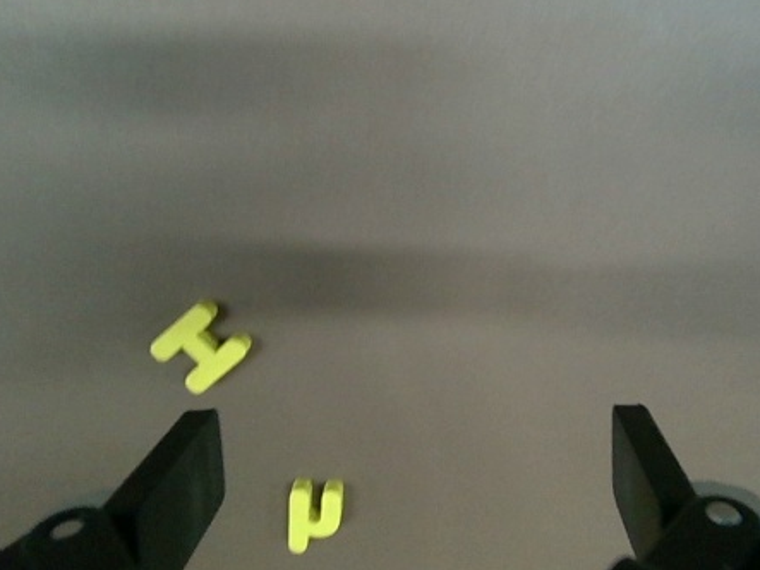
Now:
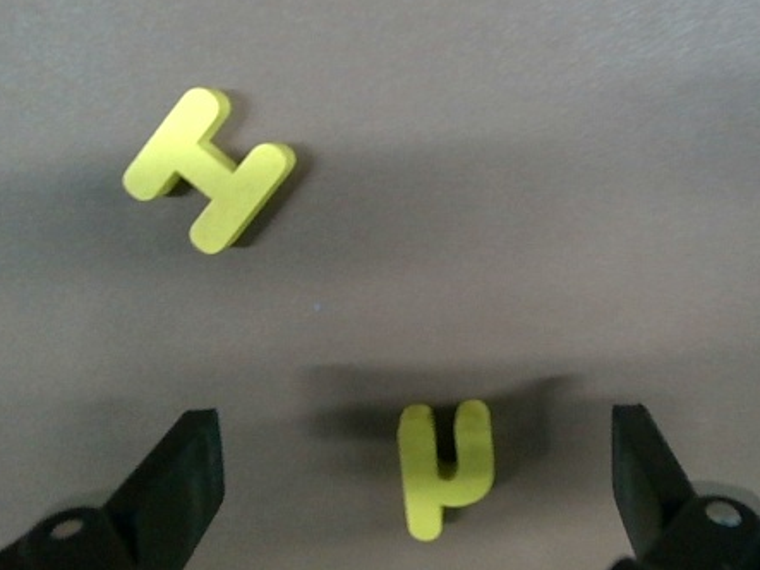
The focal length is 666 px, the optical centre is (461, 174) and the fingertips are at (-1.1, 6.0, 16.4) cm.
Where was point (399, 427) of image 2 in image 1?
[291, 490]
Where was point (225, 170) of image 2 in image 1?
[210, 351]
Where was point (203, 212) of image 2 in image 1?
[194, 369]
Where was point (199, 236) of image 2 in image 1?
[191, 383]
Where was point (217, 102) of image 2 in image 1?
[210, 314]
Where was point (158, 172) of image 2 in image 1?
[171, 347]
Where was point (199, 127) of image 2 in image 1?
[198, 328]
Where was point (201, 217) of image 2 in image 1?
[193, 372]
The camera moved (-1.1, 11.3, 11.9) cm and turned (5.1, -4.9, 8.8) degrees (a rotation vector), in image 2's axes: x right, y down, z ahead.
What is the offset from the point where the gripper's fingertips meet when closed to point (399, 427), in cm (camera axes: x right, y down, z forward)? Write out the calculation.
Match in image 1: (291, 490)
Lens distortion: small
With the camera's turn undone = (291, 490) rotated by (-5.1, 4.9, -8.8) degrees = (400, 579)
Parallax in y = 579 − 427 = 152 px
Pixels from centre = 579 − 174 = 405 px
Depth = (focal length × move down − pixels from centre × move ahead) ÷ parallax = (666 × 11.3 − 405 × 11.9) ÷ 152 = (7525.8 − 4819.5) ÷ 152 = 2706.3 ÷ 152 = 17.8 cm
Right of the camera = (x − centre x) × depth ÷ focal length = (399 − 461) × 17.8 ÷ 666 = -1.7 cm
Down from the camera = (y − centre y) × depth ÷ focal length = (427 − 174) × 17.8 ÷ 666 = 6.8 cm
From the fingertips = (right, down, depth) − fingertips = (-1.7, 6.8, 17.8) − (-1.1, 6.0, 16.4) = (-0.6, 0.8, 1.4) cm
Between the fingers? maybe
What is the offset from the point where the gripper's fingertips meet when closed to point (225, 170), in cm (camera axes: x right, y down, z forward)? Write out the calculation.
Match in image 1: (210, 351)
Lens distortion: small
With the camera's turn undone = (210, 351) rotated by (-5.1, 4.9, -8.8) degrees = (301, 443)
Parallax in y = 443 − 170 = 273 px
Pixels from centre = 443 − 174 = 269 px
Depth = (focal length × move down − pixels from centre × move ahead) ÷ parallax = (666 × 11.3 − 269 × 11.9) ÷ 273 = (7525.8 − 3201.1) ÷ 273 = 4324.7 ÷ 273 = 15.8 cm
Right of the camera = (x − centre x) × depth ÷ focal length = (225 − 461) × 15.8 ÷ 666 = -5.6 cm
Down from the camera = (y − centre y) × depth ÷ focal length = (170 − 174) × 15.8 ÷ 666 = -0.1 cm
From the fingertips = (right, down, depth) − fingertips = (-5.6, -0.1, 15.8) − (-1.1, 6.0, 16.4) = (-4.5, -6.1, -0.6) cm
Between the fingers? no
